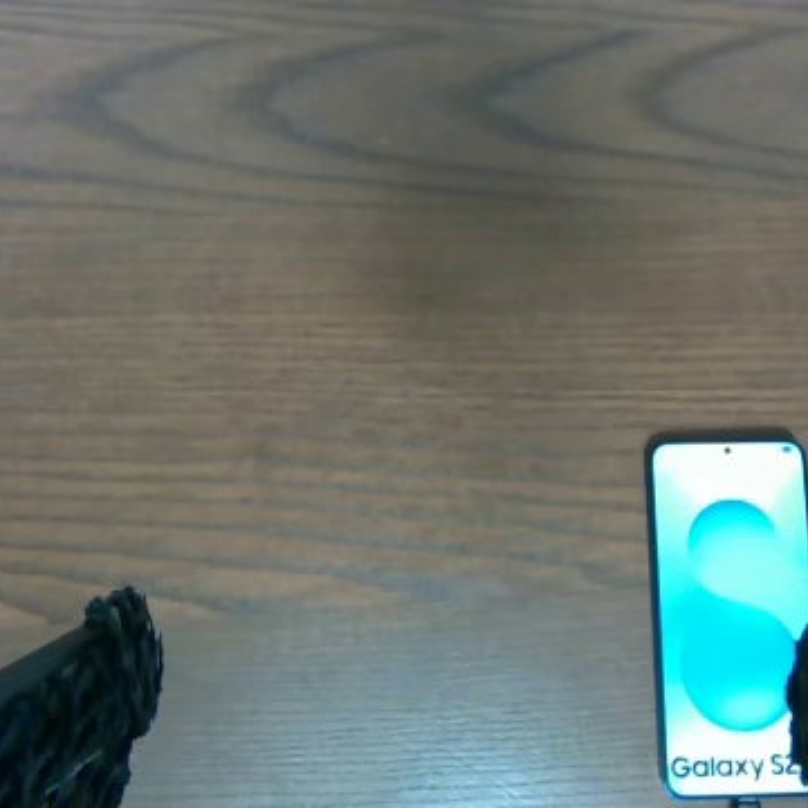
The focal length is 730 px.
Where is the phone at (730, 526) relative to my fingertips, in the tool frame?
right: 11.8 centimetres / down: 12.5 centimetres / forward: 20.5 centimetres
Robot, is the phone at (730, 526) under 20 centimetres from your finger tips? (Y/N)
N
